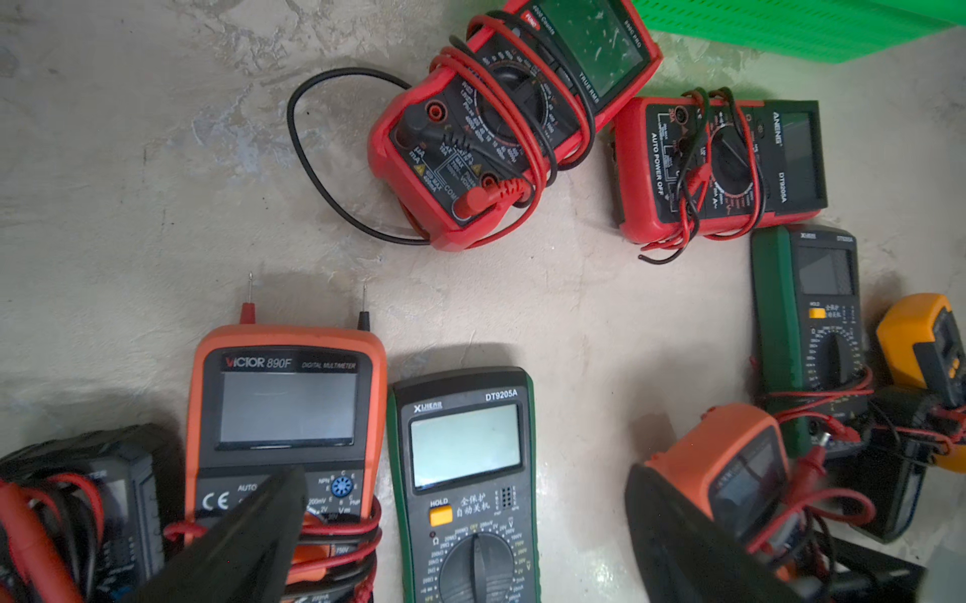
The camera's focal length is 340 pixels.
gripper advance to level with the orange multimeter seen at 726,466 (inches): 2.8
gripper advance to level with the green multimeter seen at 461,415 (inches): 2.9
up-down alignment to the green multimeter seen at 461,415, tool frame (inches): 2.1 down
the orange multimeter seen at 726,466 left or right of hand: right
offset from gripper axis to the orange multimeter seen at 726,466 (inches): 6.0 right, then 3.4 down
